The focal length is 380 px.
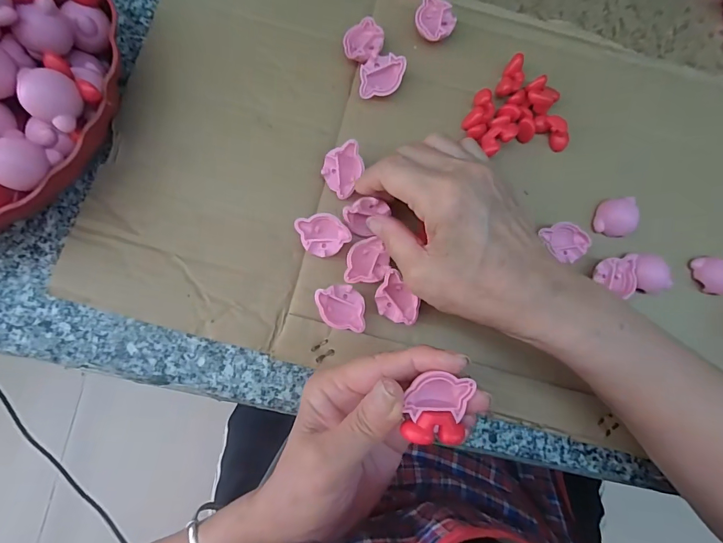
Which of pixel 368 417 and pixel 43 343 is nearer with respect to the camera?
pixel 368 417

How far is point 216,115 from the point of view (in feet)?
0.881

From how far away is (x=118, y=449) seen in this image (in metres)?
1.041

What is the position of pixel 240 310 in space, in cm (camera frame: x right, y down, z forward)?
(-8.2, 2.6, 26.0)

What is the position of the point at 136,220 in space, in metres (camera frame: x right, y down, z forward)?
(-0.154, -0.035, 0.262)

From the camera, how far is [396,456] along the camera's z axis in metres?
0.236

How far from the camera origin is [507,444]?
10.44 inches

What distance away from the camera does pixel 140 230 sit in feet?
0.855

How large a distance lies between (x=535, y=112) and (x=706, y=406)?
208 millimetres

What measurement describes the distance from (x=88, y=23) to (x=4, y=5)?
4.2cm

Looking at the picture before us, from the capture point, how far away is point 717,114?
29.7 centimetres

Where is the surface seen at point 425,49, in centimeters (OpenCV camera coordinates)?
(4.8, -16.5, 28.4)

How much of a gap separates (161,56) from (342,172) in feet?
0.505

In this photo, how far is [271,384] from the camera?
0.855 ft

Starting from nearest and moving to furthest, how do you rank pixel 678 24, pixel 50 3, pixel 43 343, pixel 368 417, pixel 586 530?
pixel 368 417
pixel 50 3
pixel 43 343
pixel 678 24
pixel 586 530

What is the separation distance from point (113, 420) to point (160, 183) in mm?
1034

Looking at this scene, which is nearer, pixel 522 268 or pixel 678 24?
pixel 522 268

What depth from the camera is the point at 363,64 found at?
268 mm

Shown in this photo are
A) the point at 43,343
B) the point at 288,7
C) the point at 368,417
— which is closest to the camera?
the point at 368,417

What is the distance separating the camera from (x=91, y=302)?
25.2 centimetres

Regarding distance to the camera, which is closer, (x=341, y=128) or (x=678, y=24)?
(x=341, y=128)

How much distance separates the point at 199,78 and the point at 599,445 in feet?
1.250

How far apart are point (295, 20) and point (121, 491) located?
49.15 inches
